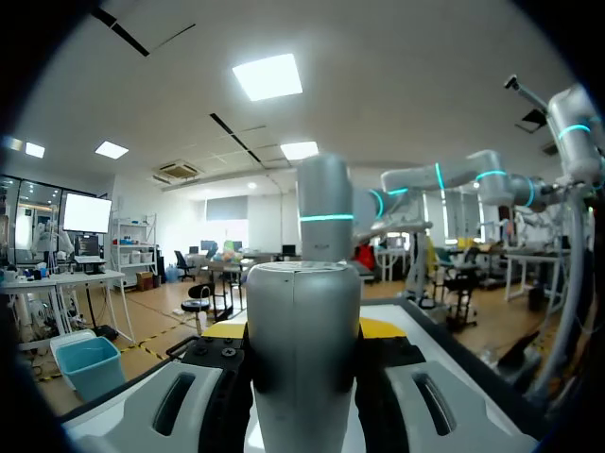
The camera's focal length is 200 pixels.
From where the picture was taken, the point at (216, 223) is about 17.0 ft away.
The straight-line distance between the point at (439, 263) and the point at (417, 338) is 7.2 ft.
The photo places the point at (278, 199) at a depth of 16.5 ft.
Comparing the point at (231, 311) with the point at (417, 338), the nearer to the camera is the point at (417, 338).
